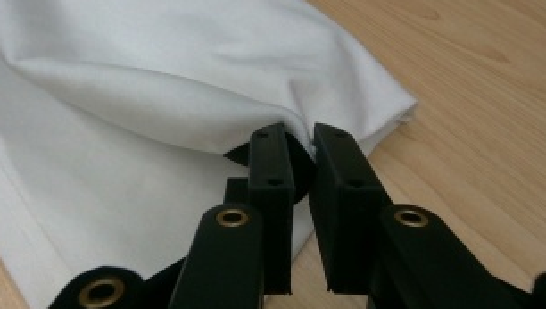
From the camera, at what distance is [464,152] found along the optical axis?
7.95 inches

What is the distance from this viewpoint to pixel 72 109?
0.191 meters

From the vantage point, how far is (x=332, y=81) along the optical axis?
16.6 cm

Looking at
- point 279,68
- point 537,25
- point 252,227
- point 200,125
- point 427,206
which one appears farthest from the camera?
point 537,25

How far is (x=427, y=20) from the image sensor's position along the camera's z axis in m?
0.254

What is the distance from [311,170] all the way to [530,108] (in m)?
0.181

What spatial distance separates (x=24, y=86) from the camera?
7.77 inches

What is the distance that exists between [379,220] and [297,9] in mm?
140

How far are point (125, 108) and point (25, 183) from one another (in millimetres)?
64

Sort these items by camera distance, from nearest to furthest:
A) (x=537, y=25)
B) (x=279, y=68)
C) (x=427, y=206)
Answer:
1. (x=279, y=68)
2. (x=427, y=206)
3. (x=537, y=25)

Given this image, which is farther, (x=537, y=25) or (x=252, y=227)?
(x=537, y=25)

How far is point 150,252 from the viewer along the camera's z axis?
0.158 meters

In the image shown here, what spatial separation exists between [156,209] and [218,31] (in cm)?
8.7

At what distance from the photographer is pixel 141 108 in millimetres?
148

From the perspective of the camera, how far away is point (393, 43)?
24.0cm

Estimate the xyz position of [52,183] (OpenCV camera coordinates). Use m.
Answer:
(-0.099, 0.013, 0.171)

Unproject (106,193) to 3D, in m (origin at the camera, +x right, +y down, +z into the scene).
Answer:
(-0.074, 0.017, 0.170)

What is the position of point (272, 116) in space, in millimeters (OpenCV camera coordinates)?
(0, -12, 127)

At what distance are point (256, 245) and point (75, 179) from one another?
0.138 m

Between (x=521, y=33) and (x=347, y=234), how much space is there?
0.248 metres

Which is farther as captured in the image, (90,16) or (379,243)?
(90,16)

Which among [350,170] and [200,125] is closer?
[350,170]

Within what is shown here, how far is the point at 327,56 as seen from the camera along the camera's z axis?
0.564 ft
